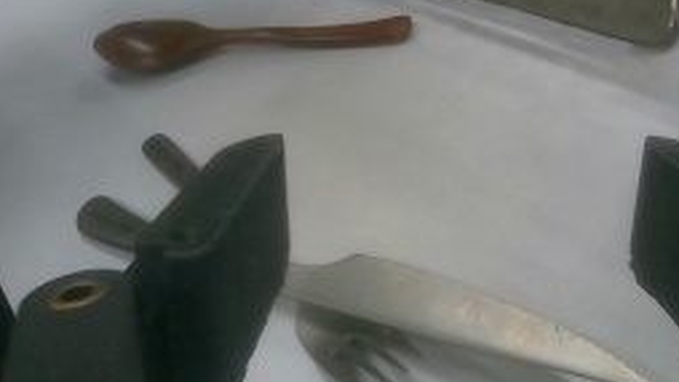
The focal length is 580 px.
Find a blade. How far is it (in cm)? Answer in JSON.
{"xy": [372, 287], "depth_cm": 18.4}
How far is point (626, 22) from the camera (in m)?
0.244
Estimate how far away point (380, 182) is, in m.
0.232
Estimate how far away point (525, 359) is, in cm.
15.5
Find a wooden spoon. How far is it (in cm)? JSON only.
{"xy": [148, 46], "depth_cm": 31.3}
